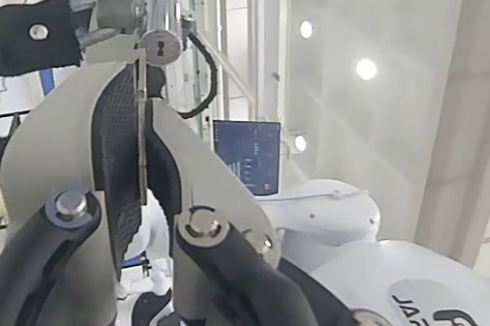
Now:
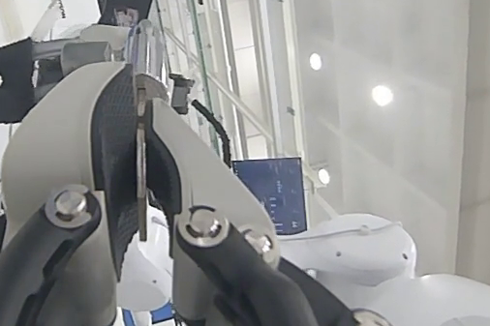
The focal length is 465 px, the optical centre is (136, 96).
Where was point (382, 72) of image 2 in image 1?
[369, 46]
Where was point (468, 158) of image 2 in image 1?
[440, 137]
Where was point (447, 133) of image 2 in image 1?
[424, 112]
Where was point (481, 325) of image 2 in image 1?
[429, 287]
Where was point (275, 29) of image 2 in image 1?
out of view
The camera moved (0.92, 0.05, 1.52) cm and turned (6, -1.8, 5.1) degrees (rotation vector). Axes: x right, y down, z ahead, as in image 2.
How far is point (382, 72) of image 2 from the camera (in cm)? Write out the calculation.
In image 1: (369, 46)
Lens distortion: small
Corrected for the turn = (369, 46) rotated by (-6, 1.8, -5.1) degrees = (382, 73)
Disparity in y = 73 - 72 = 1 px, too small to triangulate
Depth ≈ 441.1 cm
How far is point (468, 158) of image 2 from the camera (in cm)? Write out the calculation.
In image 1: (440, 137)
Lens distortion: too large to triangulate
Depth ≈ 394.0 cm
